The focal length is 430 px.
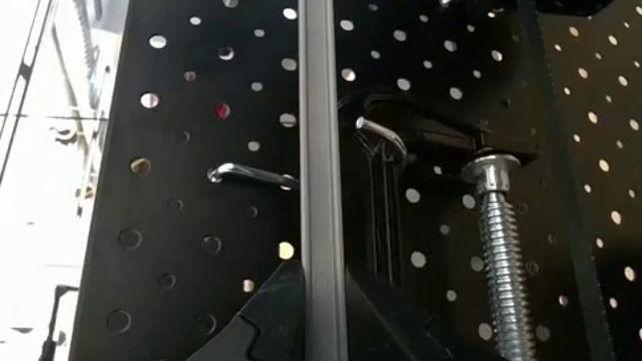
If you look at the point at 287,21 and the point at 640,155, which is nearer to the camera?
the point at 287,21

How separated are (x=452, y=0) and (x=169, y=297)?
0.183 m

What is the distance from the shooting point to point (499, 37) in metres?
0.216

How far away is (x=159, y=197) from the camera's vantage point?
0.447 feet

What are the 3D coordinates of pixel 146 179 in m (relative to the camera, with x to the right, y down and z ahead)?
(-0.057, 0.000, 0.137)

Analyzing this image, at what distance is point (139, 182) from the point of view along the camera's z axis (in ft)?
0.445

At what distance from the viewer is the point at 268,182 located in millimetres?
149

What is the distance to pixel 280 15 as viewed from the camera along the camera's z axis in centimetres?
17.9

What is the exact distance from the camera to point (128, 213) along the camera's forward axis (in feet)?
0.429

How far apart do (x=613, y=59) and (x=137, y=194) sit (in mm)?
245

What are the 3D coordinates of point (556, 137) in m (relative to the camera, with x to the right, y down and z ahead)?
(0.107, -0.019, 0.204)

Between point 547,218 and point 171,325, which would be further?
point 547,218

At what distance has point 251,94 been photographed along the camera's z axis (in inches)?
6.36

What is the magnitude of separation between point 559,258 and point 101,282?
0.560 ft

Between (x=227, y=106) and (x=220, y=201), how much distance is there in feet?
0.120

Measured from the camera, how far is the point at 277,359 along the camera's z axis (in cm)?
5.8

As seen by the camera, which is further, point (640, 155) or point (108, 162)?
point (640, 155)

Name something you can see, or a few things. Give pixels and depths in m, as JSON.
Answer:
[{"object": "bare hook", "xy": [254, 175], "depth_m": 0.146}]
